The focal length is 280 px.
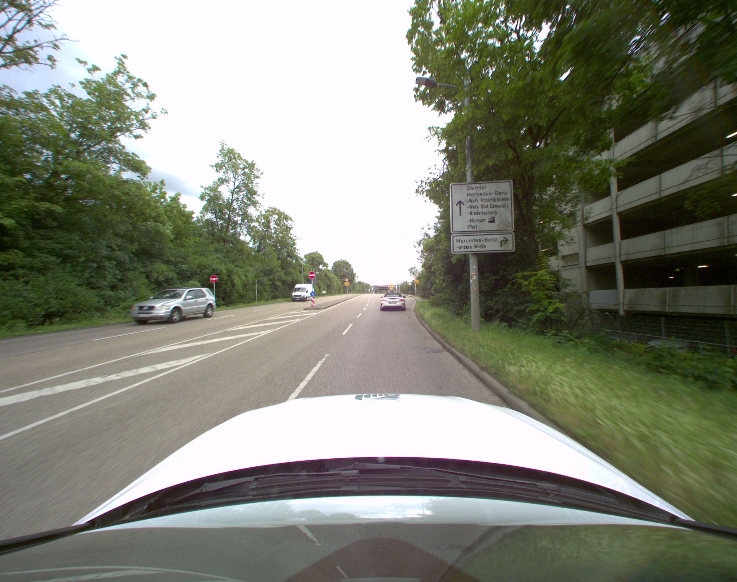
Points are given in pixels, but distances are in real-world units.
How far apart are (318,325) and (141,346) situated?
5679 mm

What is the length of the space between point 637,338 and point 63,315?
28.9 m

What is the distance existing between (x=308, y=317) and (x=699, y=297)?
18328 millimetres

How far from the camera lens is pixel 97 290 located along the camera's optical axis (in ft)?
46.5

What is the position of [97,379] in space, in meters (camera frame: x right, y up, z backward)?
(-4.87, -1.56, -4.86)

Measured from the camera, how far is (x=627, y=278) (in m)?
18.8

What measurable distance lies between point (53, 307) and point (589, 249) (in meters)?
29.3

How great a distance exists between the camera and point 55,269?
12281 mm

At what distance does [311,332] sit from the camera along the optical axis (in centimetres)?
966

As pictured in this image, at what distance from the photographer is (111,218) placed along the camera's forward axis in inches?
589

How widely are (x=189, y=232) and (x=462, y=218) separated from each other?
27758mm

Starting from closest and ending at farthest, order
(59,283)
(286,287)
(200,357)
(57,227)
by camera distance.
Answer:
(200,357) → (59,283) → (57,227) → (286,287)

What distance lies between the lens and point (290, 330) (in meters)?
10.2

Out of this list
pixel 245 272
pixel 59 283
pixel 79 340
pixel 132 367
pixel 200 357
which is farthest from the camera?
pixel 245 272

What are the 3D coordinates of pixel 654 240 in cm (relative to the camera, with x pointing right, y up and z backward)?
(1459, 251, -1435)

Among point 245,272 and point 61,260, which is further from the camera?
point 245,272

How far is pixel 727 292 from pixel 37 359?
75.3 ft

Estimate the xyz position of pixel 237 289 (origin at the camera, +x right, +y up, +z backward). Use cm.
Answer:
(-1402, -4, -2832)

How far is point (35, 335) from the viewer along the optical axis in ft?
31.8

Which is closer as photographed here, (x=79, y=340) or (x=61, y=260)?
(x=79, y=340)

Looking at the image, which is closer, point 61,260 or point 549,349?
point 549,349

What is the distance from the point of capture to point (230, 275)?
978 inches

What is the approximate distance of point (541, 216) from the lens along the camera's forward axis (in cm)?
1266
